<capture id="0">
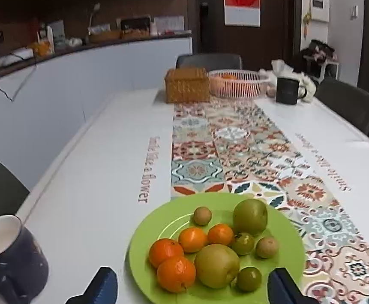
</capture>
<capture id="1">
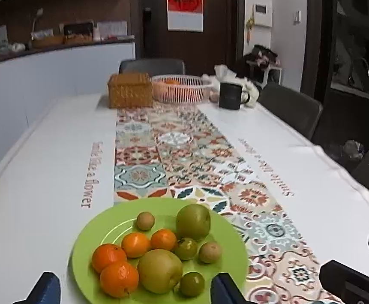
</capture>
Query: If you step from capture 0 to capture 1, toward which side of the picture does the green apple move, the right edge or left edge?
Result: Left edge
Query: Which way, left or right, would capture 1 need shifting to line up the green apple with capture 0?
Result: Right
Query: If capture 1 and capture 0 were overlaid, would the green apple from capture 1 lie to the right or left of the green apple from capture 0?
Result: Left
